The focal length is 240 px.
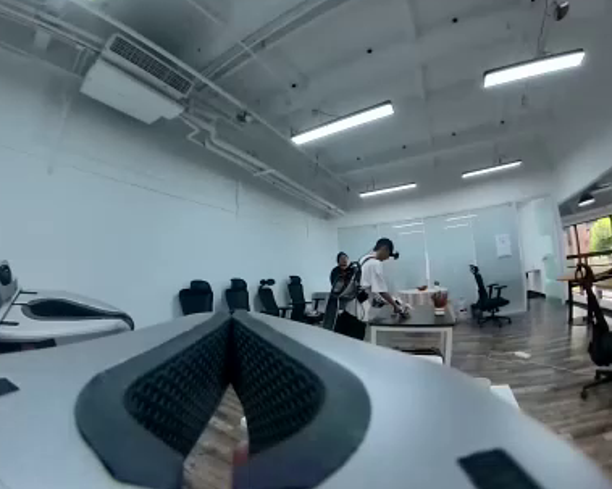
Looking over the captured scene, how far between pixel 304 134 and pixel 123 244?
2.370 metres

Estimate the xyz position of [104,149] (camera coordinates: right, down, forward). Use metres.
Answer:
(-2.019, -0.906, 1.779)

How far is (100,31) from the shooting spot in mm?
1144

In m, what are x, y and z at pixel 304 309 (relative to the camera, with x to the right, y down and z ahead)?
(-0.009, 1.153, 4.509)

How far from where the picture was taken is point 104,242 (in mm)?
1850

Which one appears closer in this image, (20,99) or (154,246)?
(20,99)

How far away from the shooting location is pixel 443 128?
430.6 cm

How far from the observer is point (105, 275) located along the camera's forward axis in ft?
6.115

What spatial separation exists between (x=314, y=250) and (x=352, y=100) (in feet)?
11.319

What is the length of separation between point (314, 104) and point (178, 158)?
2.165m

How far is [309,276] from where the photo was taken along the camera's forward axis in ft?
18.324

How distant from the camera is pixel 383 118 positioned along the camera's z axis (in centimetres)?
390.2

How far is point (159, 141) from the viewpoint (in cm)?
238.9

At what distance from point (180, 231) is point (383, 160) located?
4.718 m

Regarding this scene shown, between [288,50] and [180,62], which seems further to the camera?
[288,50]

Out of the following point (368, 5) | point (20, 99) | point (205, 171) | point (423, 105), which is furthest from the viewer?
point (423, 105)

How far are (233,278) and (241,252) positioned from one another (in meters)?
0.423

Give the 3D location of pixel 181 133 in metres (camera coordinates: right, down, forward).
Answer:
(-1.610, -1.457, 2.701)

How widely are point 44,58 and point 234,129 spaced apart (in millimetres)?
2745

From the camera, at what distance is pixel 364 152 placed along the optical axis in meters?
5.219

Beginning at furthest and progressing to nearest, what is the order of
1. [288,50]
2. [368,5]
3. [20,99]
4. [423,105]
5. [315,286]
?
1. [315,286]
2. [423,105]
3. [288,50]
4. [368,5]
5. [20,99]

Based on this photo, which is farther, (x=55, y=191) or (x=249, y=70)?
(x=249, y=70)

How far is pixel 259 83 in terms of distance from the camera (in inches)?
106.35
